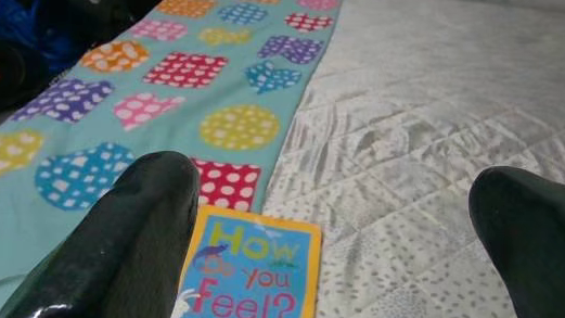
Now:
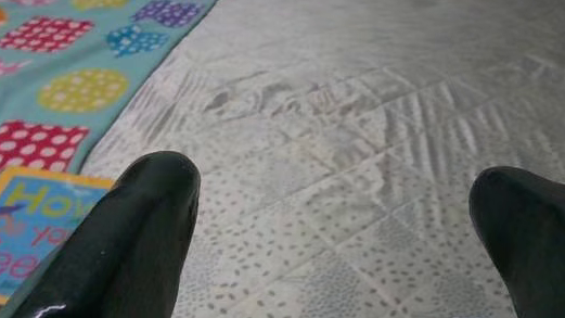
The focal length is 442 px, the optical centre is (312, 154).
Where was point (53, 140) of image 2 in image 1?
[228, 178]
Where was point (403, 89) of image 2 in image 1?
[544, 131]
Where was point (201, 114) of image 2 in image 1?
[354, 154]
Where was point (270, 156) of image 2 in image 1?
[438, 200]
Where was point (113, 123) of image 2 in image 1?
[276, 161]
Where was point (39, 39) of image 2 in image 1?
[182, 75]
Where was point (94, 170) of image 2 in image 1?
[274, 211]
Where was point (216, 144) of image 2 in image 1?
[380, 186]
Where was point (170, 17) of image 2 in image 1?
[295, 54]
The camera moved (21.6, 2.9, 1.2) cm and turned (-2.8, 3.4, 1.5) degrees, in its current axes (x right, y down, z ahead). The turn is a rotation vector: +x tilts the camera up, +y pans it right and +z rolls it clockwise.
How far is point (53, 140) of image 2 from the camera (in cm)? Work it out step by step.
Same point in image 1: (228, 178)
Lens distortion: small
Without the rotation = (228, 178) rotated by (2.8, -3.4, -1.5) degrees = (201, 159)
Shift in x = 201 - 53 = 148 px
Pixels from centre = 201 - 312 = -111 px
Depth = (focal length * move right - pixels from centre * move ahead) / shift = (442 * 21.6 - (-111) * 1.2) / 148 = (9547.2 - (-133.2)) / 148 = 9680.4 / 148 = 65.4 cm
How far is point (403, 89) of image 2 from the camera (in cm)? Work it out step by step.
Same point in image 1: (544, 131)
Lens distortion: small
Without the rotation = (544, 131) rotated by (2.8, -3.4, -1.5) degrees = (511, 105)
Shift in x = 511 - 403 = 108 px
Pixels from centre = 511 - 312 = 199 px
Depth = (focal length * move right - pixels from centre * move ahead) / shift = (442 * 21.6 - 199 * 1.2) / 108 = (9547.2 - 238.8) / 108 = 9308.4 / 108 = 86.2 cm
